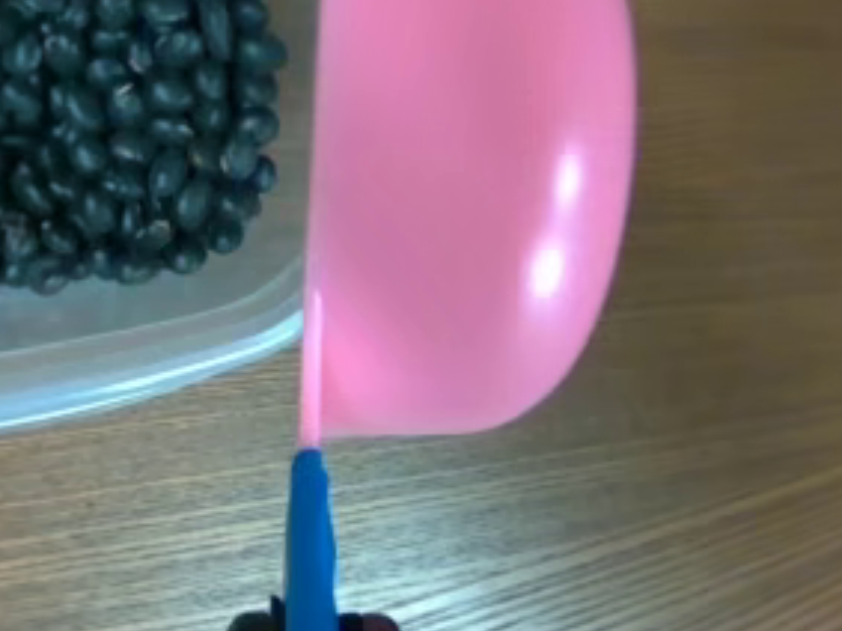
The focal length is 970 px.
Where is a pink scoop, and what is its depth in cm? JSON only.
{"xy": [477, 75], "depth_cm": 9.5}
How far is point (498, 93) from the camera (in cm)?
9.5
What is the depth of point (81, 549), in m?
0.244
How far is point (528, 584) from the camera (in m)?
0.320
